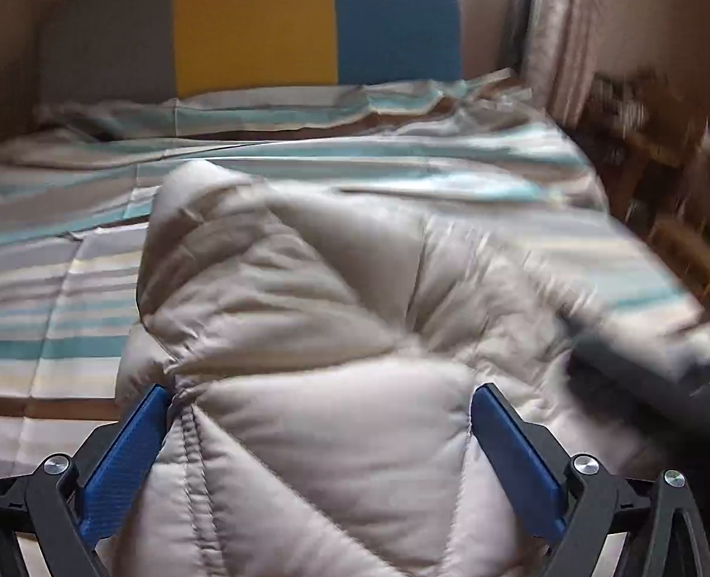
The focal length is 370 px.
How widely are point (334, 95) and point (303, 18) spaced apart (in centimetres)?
21.2

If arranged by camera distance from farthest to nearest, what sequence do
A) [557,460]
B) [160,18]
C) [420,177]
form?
[160,18] > [420,177] > [557,460]

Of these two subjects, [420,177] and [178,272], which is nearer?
[178,272]

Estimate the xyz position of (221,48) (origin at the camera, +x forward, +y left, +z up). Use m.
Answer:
(0.661, 0.285, 0.539)

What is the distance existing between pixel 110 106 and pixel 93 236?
0.552 m

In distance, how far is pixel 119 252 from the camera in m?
0.271

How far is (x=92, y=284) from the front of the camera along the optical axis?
0.805 ft

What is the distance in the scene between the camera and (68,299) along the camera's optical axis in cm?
23.1

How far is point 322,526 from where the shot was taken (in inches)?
3.52

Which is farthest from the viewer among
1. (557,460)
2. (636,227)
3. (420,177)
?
(636,227)

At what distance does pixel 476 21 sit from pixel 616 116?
693mm

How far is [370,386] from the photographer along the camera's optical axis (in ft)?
0.376

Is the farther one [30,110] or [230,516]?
[30,110]

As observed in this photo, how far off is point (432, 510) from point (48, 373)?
250mm

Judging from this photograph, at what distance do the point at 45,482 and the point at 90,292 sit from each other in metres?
0.241

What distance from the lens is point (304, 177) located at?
1.492 feet

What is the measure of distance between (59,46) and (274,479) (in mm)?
998

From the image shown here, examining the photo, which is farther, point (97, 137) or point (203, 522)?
point (97, 137)

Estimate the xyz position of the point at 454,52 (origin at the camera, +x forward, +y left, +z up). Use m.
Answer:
(0.860, -0.292, 0.653)

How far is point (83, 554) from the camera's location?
3.7cm

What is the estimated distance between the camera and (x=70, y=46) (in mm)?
525

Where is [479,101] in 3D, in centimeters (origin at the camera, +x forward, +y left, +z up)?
(77.2, -30.7, 44.3)

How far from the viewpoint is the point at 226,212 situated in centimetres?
13.9
